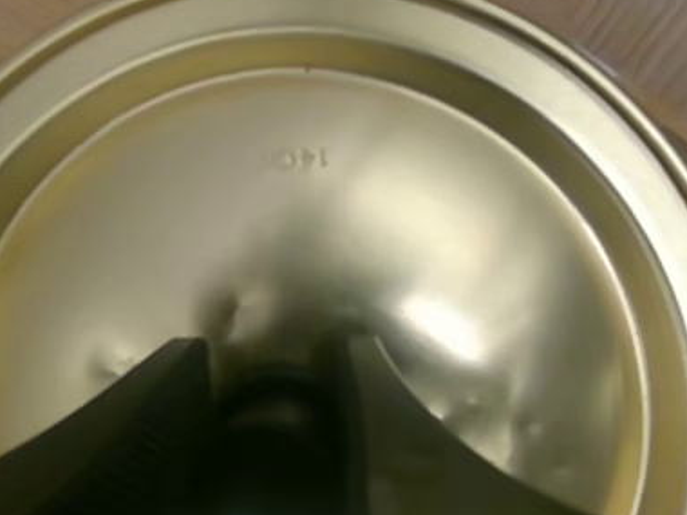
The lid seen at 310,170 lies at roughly 136 mm from the camera.
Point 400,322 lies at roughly 137 mm from the camera.
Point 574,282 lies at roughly 135 mm from the camera.
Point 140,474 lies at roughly 95 mm from the camera.
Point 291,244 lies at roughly 137 mm from the camera.
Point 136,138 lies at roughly 137 mm from the camera.
